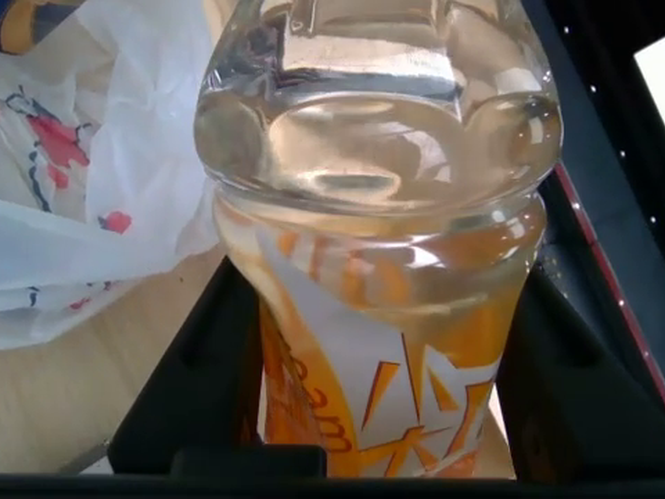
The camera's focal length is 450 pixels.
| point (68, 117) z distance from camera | 0.28 m |
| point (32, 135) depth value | 0.25 m |
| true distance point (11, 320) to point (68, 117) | 0.17 m |
